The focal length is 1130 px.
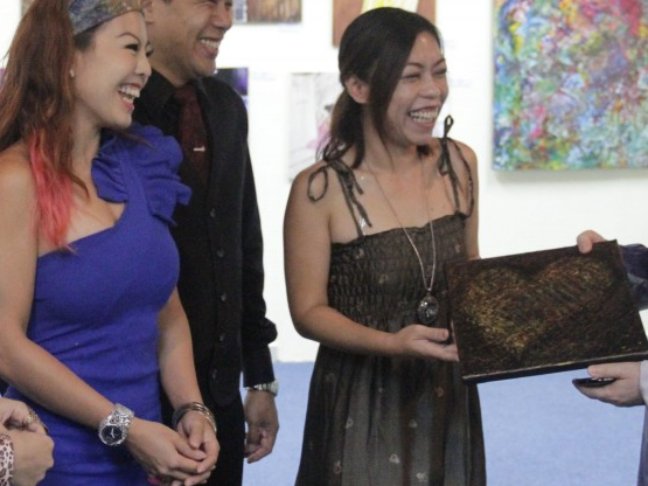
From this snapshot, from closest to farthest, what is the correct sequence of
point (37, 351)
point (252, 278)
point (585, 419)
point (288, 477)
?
point (37, 351) → point (252, 278) → point (288, 477) → point (585, 419)

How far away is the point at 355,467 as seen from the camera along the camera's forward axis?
2.49 meters

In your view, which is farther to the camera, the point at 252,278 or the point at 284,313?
the point at 284,313

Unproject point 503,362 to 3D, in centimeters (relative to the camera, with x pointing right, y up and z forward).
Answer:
(35, -23, 225)

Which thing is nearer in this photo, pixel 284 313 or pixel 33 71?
pixel 33 71

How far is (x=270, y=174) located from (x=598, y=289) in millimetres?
4747

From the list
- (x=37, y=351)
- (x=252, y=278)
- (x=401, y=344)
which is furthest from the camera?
(x=252, y=278)

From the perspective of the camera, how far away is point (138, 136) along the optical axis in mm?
2201

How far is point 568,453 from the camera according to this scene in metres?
5.43

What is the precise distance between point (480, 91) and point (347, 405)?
15.6 ft

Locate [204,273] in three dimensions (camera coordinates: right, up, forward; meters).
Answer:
(-0.26, -0.07, 2.49)

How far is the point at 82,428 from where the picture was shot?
6.59ft

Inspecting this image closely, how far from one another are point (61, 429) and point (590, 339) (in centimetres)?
105

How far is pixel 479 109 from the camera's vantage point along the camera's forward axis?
7.02 m

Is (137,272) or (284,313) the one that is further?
(284,313)

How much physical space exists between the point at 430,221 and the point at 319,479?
0.62 metres

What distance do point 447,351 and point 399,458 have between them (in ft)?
1.12

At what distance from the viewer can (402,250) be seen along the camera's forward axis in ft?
8.22

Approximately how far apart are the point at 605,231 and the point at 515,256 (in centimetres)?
507

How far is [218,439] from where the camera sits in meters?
2.51

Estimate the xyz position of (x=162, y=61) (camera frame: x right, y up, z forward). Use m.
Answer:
(-0.36, 0.41, 2.52)

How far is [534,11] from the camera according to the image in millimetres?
6926

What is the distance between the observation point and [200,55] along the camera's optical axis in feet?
8.28
